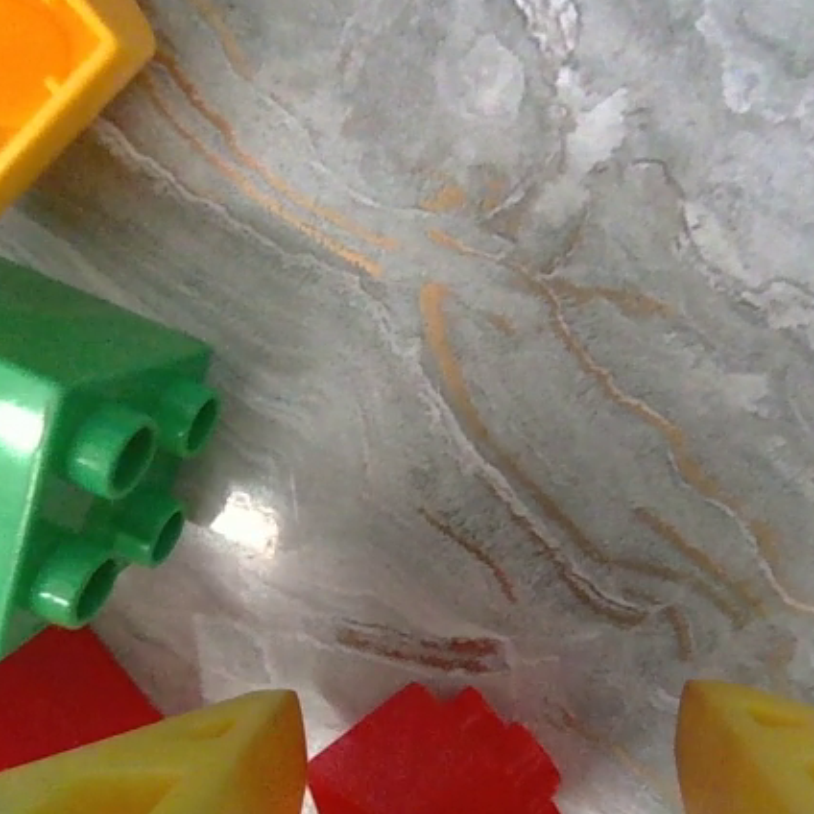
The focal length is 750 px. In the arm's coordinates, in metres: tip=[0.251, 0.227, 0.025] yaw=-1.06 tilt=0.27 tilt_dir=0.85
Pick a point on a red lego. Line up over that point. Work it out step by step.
Red lego: at (454, 803)
Where the gripper would land: (497, 695)
Gap right in the picture ≈ -0.005 m
Gap up in the picture ≈ -0.009 m
Picture right, in the arm's axes = (cos(yaw), sin(yaw)) = (cos(-1.06), sin(-1.06)) = (0.489, -0.872)
Picture up, in the arm's axes = (-sin(yaw), cos(yaw)) = (0.872, 0.489)
Move = gap right * picture right + gap up * picture up = -0.005 * (0.489, -0.872) + (-0.009) * (0.872, 0.489) = (-0.010, 0.000) m
New position = tip + move = (0.251, 0.227) + (-0.010, 0.000) = (0.241, 0.227) m
Length of the move = sqrt((-0.010)^2 + 0.000^2) = 0.010 m
Lined up before moving (within 0.02 m)? 0.010 < 0.02, so yes
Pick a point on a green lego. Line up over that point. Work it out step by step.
Green lego: at (12, 475)
Where the gripper would land: (497, 695)
Gap right in the picture ≈ -0.043 m
Gap up in the picture ≈ 0.037 m
Picture right, in the arm's axes = (cos(yaw), sin(yaw)) = (cos(-1.06), sin(-1.06)) = (0.489, -0.872)
Picture up, in the arm's axes = (-sin(yaw), cos(yaw)) = (0.872, 0.489)
Move = gap right * picture right + gap up * picture up = -0.043 * (0.489, -0.872) + 0.037 * (0.872, 0.489) = (0.011, 0.056) m
New position = tip + move = (0.251, 0.227) + (0.011, 0.056) = (0.262, 0.283) m
Length of the move = sqrt(0.011^2 + 0.056^2) = 0.057 m
Lined up before moving (within 0.02 m)? 0.057 >= 0.02, so no
